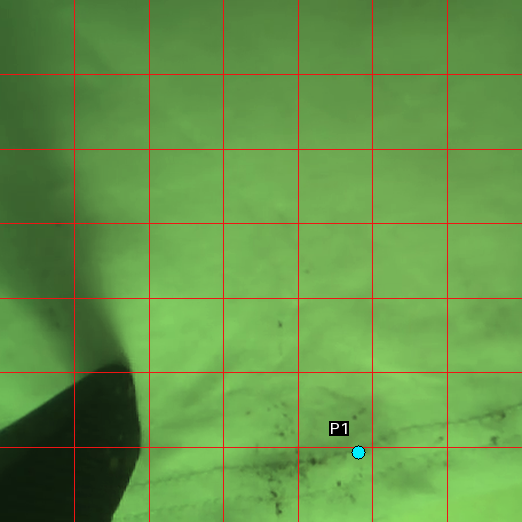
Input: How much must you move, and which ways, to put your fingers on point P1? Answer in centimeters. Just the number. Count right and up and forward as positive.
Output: (0.3, -1.0, -0.3)
